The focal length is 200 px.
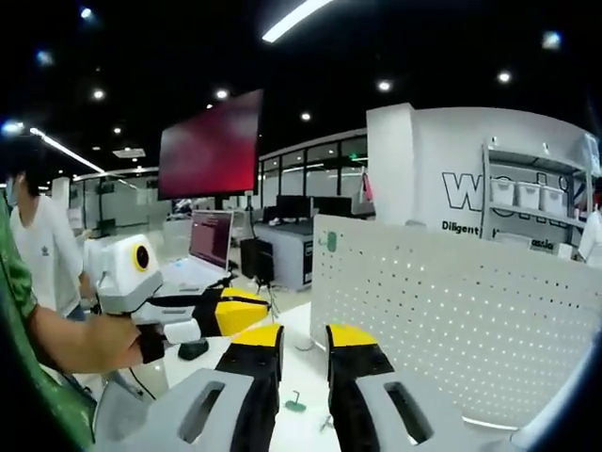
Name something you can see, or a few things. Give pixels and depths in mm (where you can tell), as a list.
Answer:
- white perforated mounting plate (442,301): 252 mm
- small green hook (295,403): 302 mm
- white counter (301,424)

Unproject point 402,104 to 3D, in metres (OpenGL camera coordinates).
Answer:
(1.332, 1.759, -2.048)

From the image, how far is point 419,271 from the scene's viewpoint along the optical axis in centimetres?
28.5

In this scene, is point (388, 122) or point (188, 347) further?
point (388, 122)

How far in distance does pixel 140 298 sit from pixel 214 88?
11.472 feet

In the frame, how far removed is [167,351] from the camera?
1.284ft

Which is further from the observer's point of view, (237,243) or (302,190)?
(302,190)

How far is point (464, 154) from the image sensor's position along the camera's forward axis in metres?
1.760

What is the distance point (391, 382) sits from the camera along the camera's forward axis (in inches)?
1.99

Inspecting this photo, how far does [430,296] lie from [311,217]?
3245 mm

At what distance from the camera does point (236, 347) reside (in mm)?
70

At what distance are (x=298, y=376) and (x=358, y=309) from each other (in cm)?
22.7

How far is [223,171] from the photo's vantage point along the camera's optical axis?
59.3 centimetres

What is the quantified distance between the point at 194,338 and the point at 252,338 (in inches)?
3.82

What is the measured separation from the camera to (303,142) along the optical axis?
4470mm

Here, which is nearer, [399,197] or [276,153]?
[399,197]

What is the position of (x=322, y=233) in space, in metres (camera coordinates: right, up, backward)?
(0.041, 0.000, -0.457)

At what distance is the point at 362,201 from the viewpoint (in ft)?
8.668
